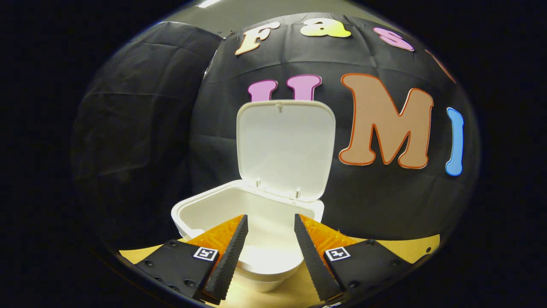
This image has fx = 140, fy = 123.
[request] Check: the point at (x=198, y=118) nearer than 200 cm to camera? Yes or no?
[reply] Yes.
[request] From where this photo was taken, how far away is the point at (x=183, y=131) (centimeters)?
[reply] 68.4
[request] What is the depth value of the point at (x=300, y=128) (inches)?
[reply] 8.6
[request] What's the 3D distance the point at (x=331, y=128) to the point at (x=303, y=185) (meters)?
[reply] 0.123
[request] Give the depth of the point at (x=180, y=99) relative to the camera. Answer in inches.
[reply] 23.2
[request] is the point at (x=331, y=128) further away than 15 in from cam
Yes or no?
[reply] No.
